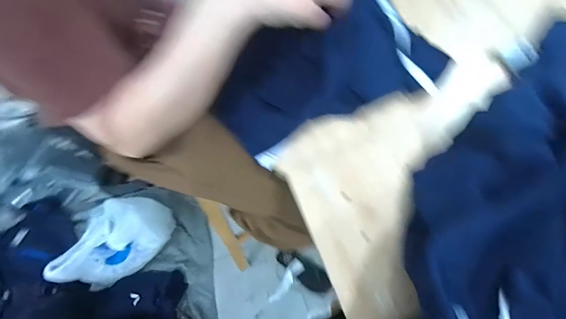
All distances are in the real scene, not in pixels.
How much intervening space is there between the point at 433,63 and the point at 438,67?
0.010 m

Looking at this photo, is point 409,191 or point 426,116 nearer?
point 409,191

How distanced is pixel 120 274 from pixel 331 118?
106.8cm

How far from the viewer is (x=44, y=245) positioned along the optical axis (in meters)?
1.480

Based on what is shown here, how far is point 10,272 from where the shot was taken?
4.518 feet

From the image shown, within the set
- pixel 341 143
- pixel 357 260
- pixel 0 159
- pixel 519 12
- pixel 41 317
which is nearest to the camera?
pixel 357 260

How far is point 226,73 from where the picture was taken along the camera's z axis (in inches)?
14.20

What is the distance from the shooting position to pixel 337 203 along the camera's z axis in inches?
19.71

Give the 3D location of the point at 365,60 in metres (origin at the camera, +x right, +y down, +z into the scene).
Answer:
(0.139, -0.165, 0.552)

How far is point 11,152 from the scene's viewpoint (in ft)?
5.028

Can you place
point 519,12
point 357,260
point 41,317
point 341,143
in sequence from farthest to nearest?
1. point 41,317
2. point 519,12
3. point 341,143
4. point 357,260

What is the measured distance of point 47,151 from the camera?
142.6cm

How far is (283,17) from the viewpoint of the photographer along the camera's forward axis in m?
0.307

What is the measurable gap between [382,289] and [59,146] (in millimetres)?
1454

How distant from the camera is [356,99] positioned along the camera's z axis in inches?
22.30

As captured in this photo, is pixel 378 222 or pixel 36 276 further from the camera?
pixel 36 276

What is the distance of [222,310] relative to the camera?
119.6cm

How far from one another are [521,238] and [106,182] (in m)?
1.523

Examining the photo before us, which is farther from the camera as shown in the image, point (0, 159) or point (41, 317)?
point (0, 159)

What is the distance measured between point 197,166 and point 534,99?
505 mm

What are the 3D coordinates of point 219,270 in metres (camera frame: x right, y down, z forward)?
(-0.230, 0.413, 1.257)

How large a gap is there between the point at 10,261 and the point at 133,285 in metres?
0.555

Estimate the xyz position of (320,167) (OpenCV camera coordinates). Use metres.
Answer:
(0.060, 0.012, 0.521)
